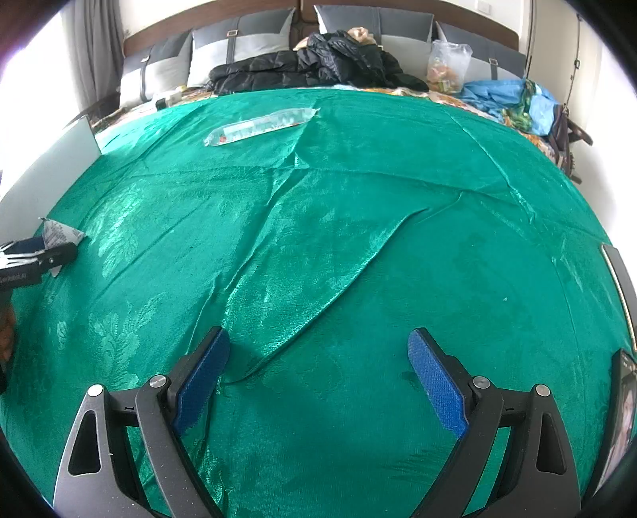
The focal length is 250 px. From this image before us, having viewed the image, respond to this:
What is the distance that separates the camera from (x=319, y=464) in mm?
80

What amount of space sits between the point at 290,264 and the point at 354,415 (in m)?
0.090

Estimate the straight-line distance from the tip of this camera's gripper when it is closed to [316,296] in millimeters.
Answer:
19

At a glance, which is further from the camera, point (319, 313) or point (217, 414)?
point (319, 313)

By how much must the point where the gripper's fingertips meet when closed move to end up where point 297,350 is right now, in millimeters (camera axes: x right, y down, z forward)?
(-10, 6, -16)

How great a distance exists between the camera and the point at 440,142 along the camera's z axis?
25.6cm

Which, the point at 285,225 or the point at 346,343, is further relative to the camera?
the point at 285,225

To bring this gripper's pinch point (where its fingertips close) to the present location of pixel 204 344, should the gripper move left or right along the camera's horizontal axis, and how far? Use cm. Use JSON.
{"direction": "left", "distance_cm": 4.9}

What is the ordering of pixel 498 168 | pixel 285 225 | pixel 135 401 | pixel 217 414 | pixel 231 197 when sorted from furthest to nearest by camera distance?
pixel 498 168, pixel 231 197, pixel 285 225, pixel 217 414, pixel 135 401

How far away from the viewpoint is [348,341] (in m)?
0.116

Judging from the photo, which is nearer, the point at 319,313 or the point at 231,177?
the point at 319,313

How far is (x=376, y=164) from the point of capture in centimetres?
21.2

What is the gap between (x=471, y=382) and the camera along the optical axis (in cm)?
6.5

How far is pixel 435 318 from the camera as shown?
120 mm

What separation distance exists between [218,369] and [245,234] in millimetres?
94

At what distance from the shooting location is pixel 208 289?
135mm

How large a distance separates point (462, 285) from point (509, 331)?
0.144 feet

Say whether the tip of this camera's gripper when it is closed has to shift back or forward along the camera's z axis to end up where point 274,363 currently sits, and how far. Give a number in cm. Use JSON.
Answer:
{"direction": "back", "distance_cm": 2.0}

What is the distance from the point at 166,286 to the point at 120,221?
117 mm

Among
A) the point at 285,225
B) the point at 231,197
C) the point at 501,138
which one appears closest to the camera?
the point at 285,225

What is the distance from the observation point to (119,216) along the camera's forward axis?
187 millimetres

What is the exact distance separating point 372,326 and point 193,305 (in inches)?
3.94

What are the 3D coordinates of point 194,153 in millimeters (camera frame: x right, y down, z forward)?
(-146, -133, 249)

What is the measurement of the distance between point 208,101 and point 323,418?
1.935 feet

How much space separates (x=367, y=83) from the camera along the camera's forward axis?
694 mm

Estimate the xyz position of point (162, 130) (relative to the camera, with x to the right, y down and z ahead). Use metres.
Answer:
(-0.274, -0.238, 0.330)

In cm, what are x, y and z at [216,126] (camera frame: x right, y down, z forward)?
(-14.7, -20.4, 30.2)
